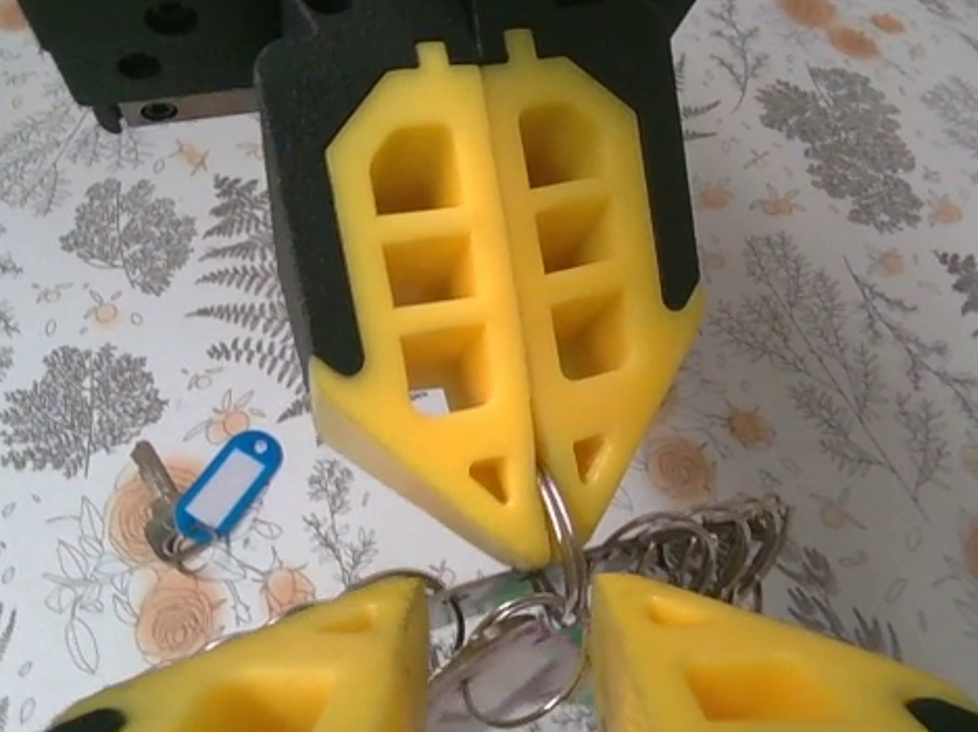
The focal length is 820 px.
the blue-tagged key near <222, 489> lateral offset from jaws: 10.6 cm to the left
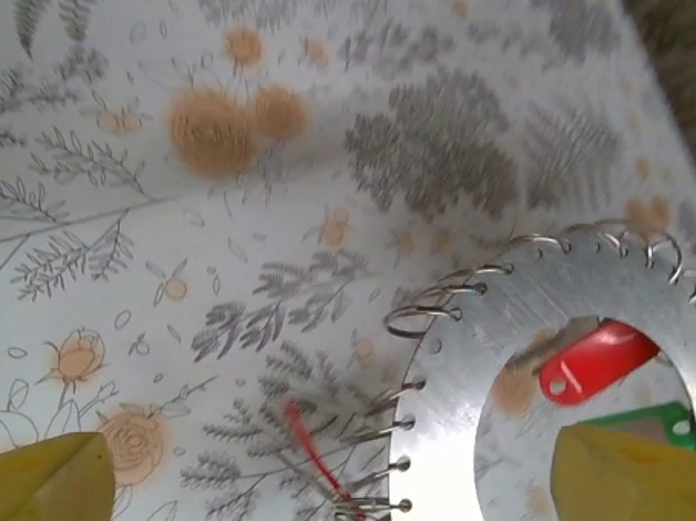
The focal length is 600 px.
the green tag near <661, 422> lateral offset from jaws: 12.0 cm to the right
